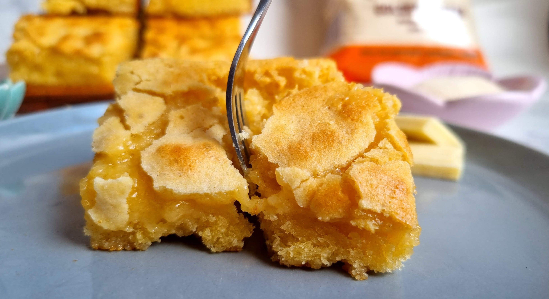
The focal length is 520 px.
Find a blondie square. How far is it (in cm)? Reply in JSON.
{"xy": [179, 150], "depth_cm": 10.9}
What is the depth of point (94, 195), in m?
0.106
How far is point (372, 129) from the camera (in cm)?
11.1
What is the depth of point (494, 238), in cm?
11.8
